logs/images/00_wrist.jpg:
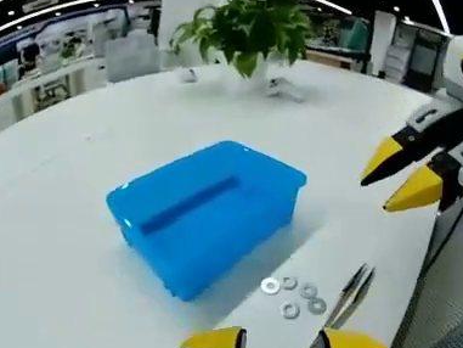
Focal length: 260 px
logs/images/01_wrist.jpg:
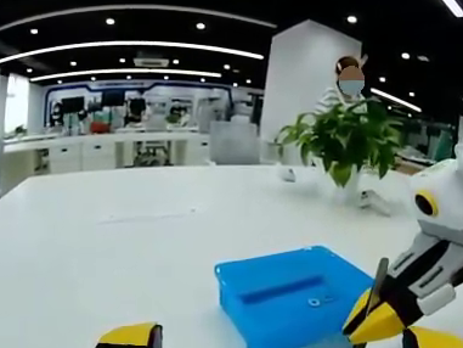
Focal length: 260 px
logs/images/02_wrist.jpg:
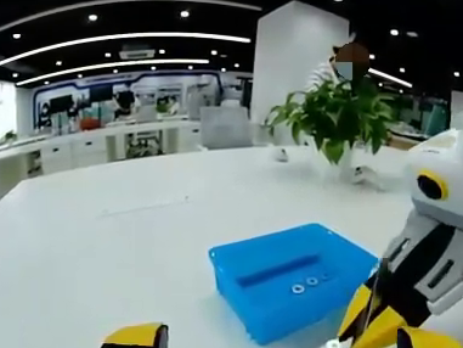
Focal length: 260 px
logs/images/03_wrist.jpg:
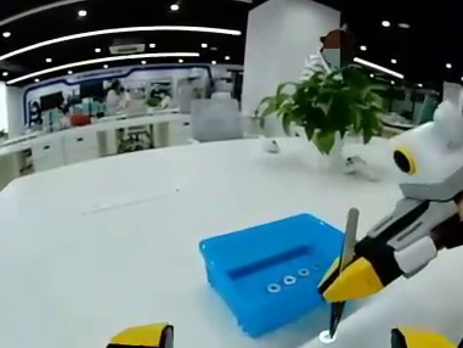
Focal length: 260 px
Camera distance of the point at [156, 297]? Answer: Roughly 26.9 centimeters.
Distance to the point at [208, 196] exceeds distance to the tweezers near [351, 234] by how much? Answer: Roughly 37.7 centimeters.
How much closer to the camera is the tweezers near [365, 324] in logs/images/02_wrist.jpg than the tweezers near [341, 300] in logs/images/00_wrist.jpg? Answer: 4.0 centimeters.
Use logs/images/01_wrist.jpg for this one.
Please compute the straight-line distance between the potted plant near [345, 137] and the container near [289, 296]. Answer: Roughly 48.2 centimeters.
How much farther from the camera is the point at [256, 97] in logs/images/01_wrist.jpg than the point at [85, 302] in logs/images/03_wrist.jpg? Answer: 494.3 centimeters.
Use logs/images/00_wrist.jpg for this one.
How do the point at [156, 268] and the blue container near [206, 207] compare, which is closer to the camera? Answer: The point at [156, 268].
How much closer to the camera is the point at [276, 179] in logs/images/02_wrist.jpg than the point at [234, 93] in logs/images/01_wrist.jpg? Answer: 443.9 centimeters.
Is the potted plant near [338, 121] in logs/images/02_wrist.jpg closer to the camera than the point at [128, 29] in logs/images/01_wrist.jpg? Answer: Yes.
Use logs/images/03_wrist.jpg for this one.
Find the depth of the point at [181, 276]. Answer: Roughly 30.8 centimeters.
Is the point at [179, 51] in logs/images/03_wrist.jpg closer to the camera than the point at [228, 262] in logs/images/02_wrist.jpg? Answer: No.
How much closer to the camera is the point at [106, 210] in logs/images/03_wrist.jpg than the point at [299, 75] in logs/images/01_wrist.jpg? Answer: 244.8 centimeters.
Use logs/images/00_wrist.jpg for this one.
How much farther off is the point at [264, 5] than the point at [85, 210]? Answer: Roughly 29.0 centimeters.
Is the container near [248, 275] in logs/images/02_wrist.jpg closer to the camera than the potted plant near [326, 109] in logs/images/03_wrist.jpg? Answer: Yes.
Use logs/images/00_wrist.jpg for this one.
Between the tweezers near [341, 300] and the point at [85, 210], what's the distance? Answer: Roughly 31.2 centimeters.
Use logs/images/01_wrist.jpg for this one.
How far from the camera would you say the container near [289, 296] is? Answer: Roughly 30.2 centimeters.
